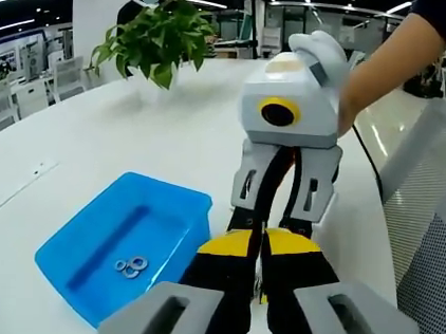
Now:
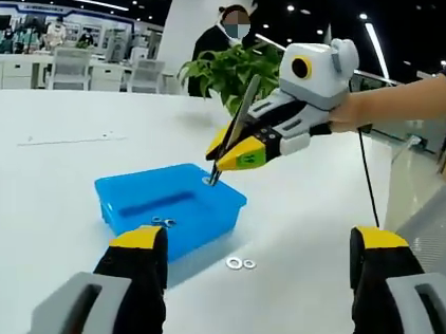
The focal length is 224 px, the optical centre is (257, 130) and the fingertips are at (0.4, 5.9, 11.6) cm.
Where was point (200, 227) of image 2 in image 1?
[175, 254]
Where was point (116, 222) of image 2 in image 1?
[70, 298]
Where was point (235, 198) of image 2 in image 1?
[198, 200]
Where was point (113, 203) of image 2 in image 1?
[59, 276]
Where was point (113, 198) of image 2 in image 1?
[59, 267]
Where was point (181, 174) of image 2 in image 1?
[124, 190]
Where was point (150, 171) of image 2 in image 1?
[89, 206]
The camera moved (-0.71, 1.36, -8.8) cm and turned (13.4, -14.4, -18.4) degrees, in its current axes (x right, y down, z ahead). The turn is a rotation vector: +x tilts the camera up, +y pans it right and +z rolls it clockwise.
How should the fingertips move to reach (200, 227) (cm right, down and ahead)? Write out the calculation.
Match in image 1: (175, 254)
Lens distortion: too large to triangulate
Depth by eye ≈ 22.5 cm
Right of the camera ≈ -6.3 cm
Down from the camera ≈ 10.8 cm
From the fingertips = (right, down, depth) - fingertips = (-6.3, 10.8, 22.5) - (0.4, 5.9, 11.6) = (-6.7, 4.9, 10.9) cm
Between the fingers? no
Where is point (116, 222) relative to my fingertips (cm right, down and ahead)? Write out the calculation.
Match in image 1: (70, 298)
Lens distortion: too large to triangulate
Depth by eye ≈ 17.2 cm
Right of the camera ≈ -13.6 cm
Down from the camera ≈ 8.9 cm
From the fingertips = (right, down, depth) - fingertips = (-13.6, 8.9, 17.2) - (0.4, 5.9, 11.6) = (-14.0, 3.0, 5.6) cm
Between the fingers? no
